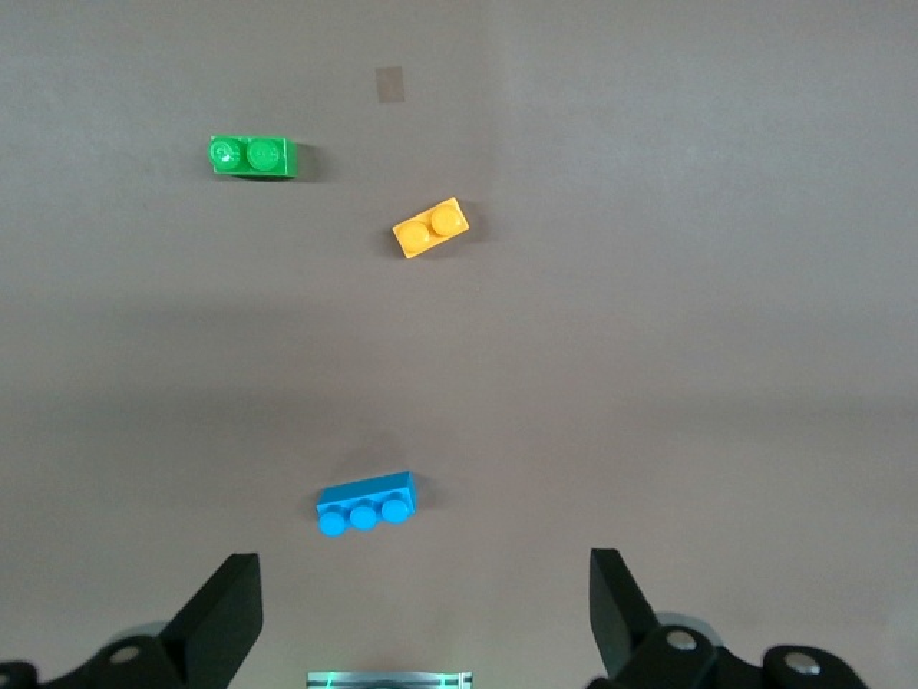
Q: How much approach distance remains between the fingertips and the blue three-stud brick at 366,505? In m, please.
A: Still 0.371 meters.
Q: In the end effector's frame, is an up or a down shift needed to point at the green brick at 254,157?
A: In the gripper frame, the vertical direction toward the green brick at 254,157 is up.
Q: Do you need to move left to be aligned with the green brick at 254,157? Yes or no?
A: Yes.
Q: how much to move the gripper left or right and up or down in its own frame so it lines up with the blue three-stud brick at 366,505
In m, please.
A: Shift 0.085 meters to the left and 0.123 meters down.
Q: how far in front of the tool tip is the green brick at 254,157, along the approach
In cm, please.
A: Still 31.3 centimeters.
